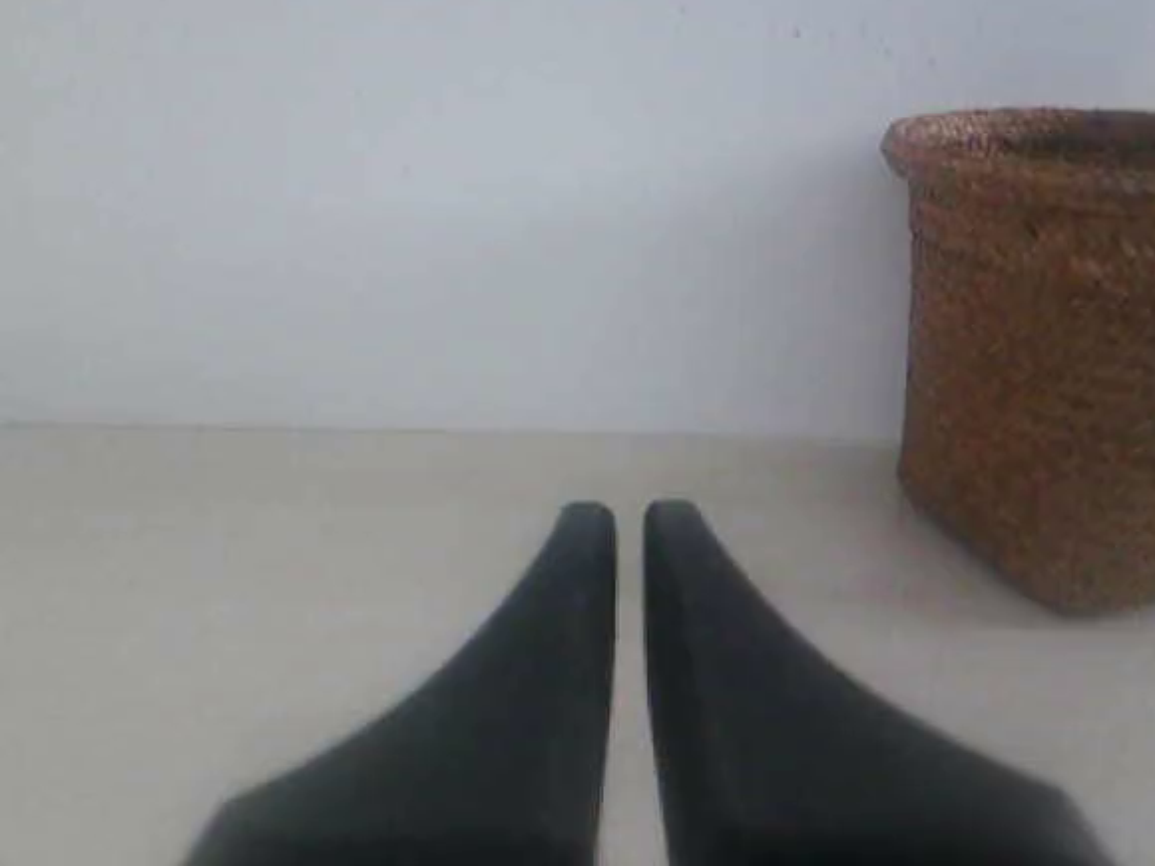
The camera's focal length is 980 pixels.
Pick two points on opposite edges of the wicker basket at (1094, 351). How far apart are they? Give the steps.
Actual size ≈ 30.7 cm
Edge pixels: (1078, 110), (1078, 612)
Size in the image = 612 - 110 = 502 px
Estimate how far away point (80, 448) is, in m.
0.67
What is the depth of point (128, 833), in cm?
37.2
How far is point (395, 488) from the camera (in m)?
0.63
